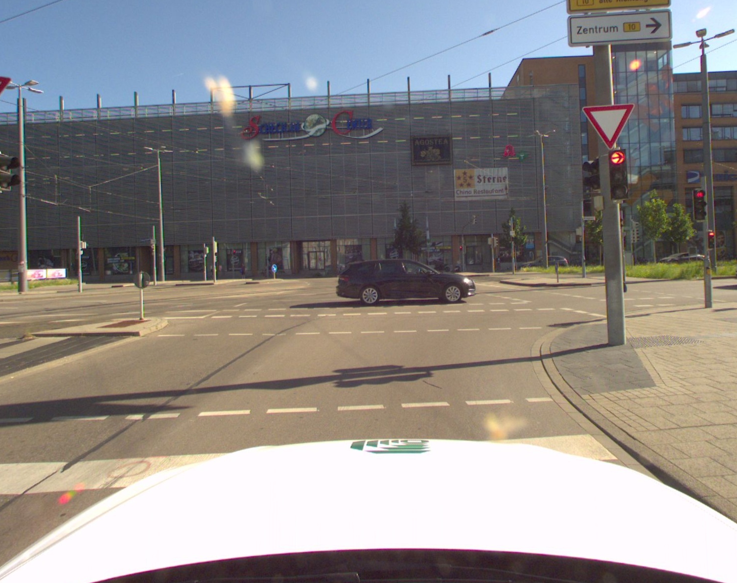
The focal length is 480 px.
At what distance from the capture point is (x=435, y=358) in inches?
296

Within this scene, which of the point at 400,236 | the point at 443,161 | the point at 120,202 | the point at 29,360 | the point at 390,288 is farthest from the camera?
the point at 120,202

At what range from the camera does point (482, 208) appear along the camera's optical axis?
6121cm

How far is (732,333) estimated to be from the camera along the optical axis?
8.11 m

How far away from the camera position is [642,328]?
9.41 m

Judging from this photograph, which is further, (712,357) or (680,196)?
(680,196)

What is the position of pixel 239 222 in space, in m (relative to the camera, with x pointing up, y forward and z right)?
(9.06, 63.84, -17.12)

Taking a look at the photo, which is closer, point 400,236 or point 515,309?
point 515,309

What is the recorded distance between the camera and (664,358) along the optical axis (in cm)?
664

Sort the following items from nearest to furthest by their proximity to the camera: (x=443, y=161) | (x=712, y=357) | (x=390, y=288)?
(x=712, y=357) → (x=390, y=288) → (x=443, y=161)

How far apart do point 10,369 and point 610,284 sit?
21880mm

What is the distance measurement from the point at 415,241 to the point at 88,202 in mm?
45105

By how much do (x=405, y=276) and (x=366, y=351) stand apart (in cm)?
754

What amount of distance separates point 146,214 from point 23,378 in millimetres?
64612

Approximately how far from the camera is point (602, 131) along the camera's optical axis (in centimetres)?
772

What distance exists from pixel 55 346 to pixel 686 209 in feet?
205

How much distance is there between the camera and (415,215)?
203 feet

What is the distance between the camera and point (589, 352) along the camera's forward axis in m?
7.36

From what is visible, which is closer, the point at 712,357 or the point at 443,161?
the point at 712,357

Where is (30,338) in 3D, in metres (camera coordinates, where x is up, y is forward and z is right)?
(-0.89, 9.86, -6.72)

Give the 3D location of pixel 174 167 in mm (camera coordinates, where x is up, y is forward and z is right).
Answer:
(16670, 64700, -26156)

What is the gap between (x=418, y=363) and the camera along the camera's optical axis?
7.23 meters

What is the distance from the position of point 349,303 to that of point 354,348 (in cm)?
767
